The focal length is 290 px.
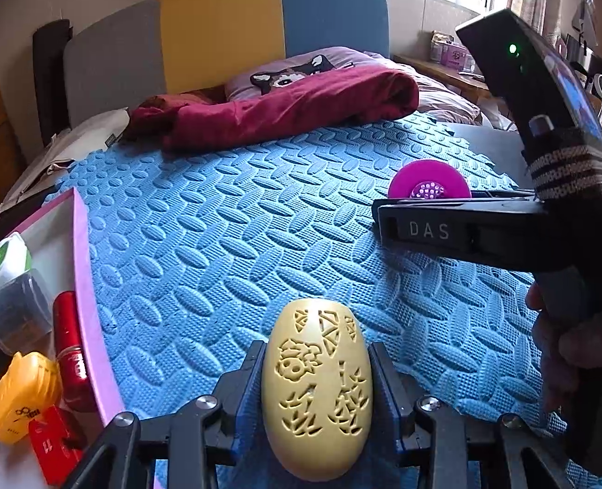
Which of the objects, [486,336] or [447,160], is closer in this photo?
[486,336]

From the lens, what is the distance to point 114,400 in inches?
3.75

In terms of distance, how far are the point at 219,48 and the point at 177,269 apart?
82.4 cm

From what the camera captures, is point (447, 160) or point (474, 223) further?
point (447, 160)

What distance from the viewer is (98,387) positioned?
8.5 centimetres

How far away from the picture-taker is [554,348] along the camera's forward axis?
0.283 feet

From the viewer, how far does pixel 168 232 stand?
0.193 m

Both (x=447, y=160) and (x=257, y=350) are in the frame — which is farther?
(x=447, y=160)

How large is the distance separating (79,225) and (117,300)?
84 mm

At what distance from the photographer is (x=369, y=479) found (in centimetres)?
8.5

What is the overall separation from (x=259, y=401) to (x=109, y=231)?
0.192m

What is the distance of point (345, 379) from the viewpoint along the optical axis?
90 millimetres

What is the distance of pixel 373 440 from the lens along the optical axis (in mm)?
97

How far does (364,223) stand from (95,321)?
0.188 metres

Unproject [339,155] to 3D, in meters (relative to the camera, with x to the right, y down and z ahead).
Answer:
(0.037, -0.088, 0.269)

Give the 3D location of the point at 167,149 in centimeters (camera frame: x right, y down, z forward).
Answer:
(-15.3, -11.2, 28.9)

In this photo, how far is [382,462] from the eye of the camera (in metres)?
0.089

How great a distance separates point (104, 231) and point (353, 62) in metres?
0.632

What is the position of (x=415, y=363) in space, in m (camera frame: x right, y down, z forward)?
(0.056, 0.058, 0.123)

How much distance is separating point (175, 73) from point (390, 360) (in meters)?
0.934

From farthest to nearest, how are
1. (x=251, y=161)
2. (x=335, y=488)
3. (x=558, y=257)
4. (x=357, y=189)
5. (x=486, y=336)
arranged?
1. (x=251, y=161)
2. (x=357, y=189)
3. (x=486, y=336)
4. (x=335, y=488)
5. (x=558, y=257)

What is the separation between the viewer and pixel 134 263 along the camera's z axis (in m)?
0.173

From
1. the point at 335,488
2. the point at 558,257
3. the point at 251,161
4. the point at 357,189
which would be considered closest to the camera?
the point at 558,257
